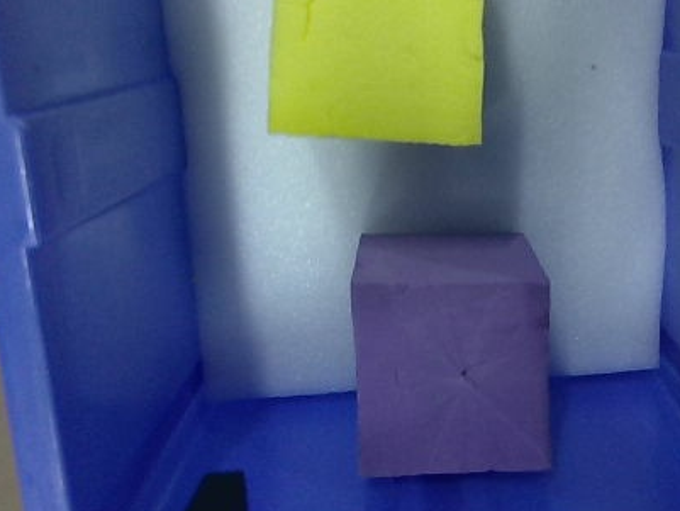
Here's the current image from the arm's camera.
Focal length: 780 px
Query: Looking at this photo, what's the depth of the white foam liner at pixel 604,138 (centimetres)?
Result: I'd say 27.0 cm.
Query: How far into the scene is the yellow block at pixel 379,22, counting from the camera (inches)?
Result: Looks like 8.5 in.
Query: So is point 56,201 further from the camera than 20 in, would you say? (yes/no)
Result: no
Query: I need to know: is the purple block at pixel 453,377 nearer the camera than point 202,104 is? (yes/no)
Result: yes
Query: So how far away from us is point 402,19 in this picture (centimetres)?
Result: It's 21.6 cm away.
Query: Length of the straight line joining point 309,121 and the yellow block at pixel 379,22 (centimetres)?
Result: 3.4 cm
